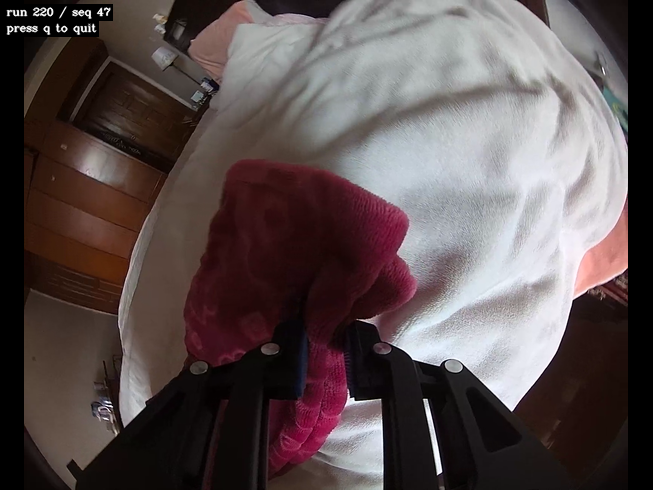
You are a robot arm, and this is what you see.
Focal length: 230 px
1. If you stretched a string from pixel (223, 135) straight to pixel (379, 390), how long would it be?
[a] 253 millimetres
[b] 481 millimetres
[b]
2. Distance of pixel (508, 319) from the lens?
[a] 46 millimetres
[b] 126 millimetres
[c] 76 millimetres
[b]
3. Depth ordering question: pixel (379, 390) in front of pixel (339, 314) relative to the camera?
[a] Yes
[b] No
[a]
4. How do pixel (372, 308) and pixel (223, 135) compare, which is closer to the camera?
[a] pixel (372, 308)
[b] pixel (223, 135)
[a]
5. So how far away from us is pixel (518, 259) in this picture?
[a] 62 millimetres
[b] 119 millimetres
[b]
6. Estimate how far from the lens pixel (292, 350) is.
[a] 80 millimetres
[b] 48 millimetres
[a]
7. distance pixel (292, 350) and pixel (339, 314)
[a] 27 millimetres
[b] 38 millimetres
[a]
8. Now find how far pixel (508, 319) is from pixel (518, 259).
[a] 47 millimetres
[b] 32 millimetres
[a]
